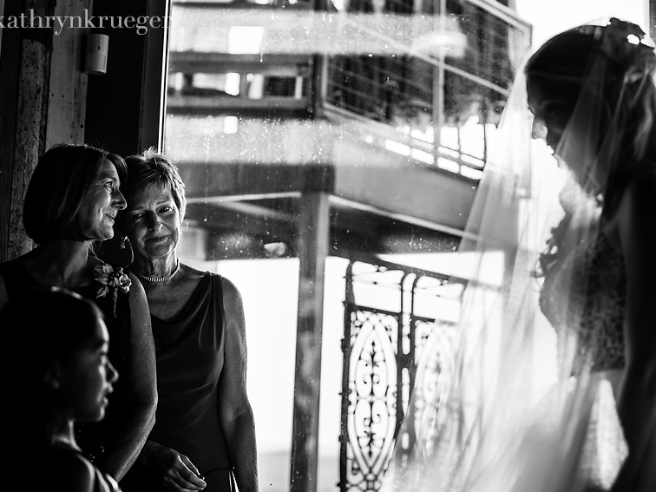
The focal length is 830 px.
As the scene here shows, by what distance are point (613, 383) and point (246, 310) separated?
5.49ft

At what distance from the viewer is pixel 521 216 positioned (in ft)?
5.32

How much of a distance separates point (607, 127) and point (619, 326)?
36cm

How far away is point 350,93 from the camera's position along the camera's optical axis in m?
2.86

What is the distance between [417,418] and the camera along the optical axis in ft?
5.53

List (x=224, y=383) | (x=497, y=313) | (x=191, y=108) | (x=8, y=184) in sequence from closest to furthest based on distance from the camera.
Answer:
1. (x=497, y=313)
2. (x=224, y=383)
3. (x=8, y=184)
4. (x=191, y=108)

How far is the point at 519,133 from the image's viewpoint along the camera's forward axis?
1699mm

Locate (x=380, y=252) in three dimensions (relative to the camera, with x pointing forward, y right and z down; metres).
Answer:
(2.76, 0.18, 0.02)

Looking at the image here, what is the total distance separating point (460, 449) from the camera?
1.52m

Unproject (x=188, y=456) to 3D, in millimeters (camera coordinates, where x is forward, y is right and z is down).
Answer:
(1977, -333, 504)

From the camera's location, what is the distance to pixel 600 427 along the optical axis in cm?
136

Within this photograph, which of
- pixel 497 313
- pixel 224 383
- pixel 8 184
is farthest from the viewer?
pixel 8 184

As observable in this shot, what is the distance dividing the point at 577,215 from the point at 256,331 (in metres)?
1.54

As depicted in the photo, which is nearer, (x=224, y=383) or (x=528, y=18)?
(x=224, y=383)

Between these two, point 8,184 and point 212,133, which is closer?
point 8,184

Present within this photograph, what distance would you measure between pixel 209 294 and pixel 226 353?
154mm

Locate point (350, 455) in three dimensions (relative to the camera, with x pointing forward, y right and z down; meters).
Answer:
(2.69, 0.07, 0.68)

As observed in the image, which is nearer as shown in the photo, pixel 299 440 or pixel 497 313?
pixel 497 313

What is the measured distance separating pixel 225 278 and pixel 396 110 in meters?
1.02

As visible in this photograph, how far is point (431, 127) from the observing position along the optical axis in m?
2.78

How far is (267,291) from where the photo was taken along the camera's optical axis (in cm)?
285

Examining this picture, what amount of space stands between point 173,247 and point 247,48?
1109 millimetres

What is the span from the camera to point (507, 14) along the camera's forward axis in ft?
8.57
